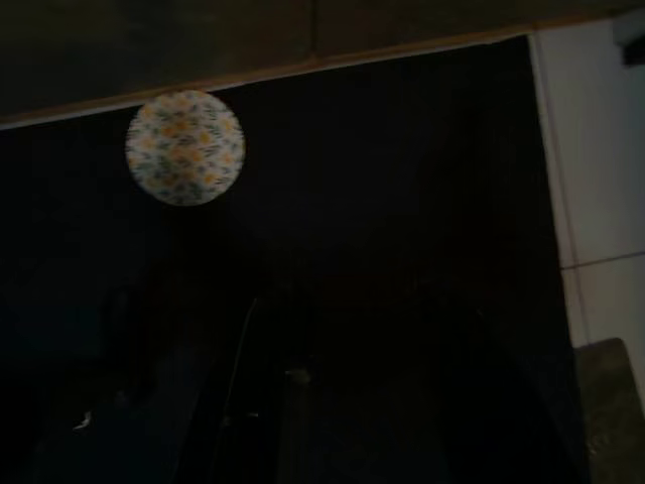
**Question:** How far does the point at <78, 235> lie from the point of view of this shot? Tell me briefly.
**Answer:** It's 26.7 in away.

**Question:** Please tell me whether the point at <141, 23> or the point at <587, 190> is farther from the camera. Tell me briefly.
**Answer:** Farther: the point at <587, 190>

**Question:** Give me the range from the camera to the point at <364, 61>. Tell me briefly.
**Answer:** Around 25.7 in.

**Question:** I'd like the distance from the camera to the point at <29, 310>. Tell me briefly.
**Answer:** About 26.8 in.

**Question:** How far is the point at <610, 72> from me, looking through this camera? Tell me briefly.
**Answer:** Maybe 27.5 in.

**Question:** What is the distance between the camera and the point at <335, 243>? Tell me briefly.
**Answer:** Close to 26.6 in.

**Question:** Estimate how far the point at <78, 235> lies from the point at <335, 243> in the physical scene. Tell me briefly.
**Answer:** approx 16.9 in

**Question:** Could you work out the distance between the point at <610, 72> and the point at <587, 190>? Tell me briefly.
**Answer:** Best guess: 8.2 in.

